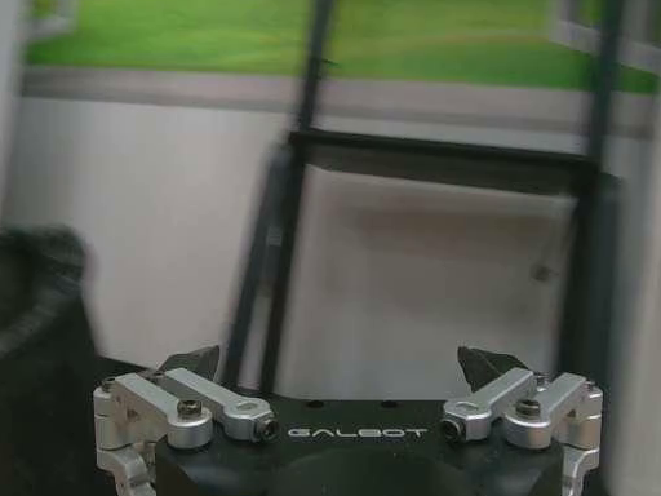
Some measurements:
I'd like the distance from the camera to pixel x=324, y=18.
95.8cm
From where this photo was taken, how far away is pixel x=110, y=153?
124.4cm
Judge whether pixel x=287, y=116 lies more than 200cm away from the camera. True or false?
false
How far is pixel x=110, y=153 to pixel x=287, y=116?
47.5cm
